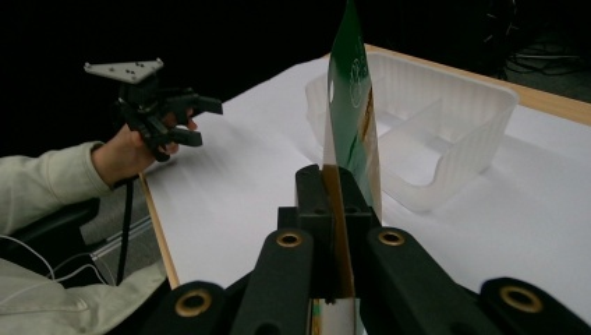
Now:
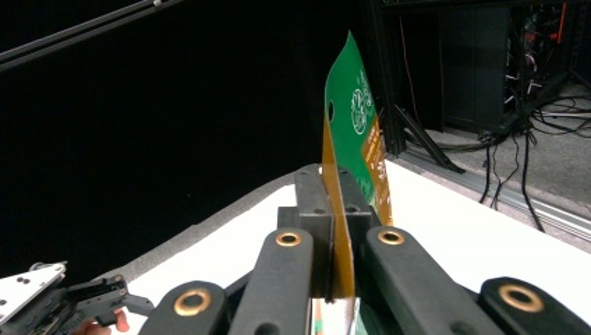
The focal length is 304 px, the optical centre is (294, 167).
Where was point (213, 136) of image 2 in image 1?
[219, 52]
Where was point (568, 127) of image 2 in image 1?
[535, 67]
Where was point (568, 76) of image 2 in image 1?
[543, 21]
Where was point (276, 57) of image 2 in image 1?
out of view
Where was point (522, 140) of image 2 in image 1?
[494, 76]
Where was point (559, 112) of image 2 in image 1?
[531, 54]
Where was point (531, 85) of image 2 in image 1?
[510, 27]
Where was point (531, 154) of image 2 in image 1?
hidden
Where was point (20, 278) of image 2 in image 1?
[137, 63]
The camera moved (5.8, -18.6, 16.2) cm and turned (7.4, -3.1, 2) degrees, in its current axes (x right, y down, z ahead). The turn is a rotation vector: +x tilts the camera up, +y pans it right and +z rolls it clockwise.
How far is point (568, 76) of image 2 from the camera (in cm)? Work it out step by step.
In image 1: (543, 21)
Lens distortion: small
With the camera's turn undone = (543, 21) rotated by (-7.4, 3.1, -2) degrees = (552, 53)
Shift in y = 53 - 76 = -23 px
Pixels from centre = 53 - 167 = -114 px
Depth = (focal length * move down - pixels from centre * move ahead) / shift = (304 * (-18.6) - (-114) * 16.2) / (-23) = (-5654.4 - (-1846.8)) / (-23) = -3807.6 / (-23) = 165.5 cm
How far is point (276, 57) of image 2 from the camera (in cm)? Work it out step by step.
In image 1: out of view, so can't triangulate
Depth by eye: about 120.9 cm
